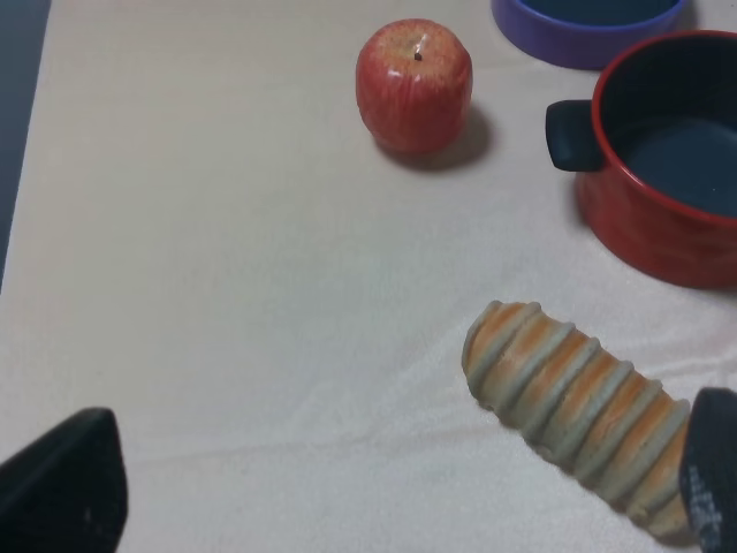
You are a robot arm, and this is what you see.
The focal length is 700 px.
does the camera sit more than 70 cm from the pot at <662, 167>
No
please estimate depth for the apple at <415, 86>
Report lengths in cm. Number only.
42.1
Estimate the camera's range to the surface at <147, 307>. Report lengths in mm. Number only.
427
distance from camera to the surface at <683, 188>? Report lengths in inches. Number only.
17.8
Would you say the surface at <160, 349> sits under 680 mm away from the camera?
Yes
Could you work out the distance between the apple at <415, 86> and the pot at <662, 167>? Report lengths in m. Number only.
0.175
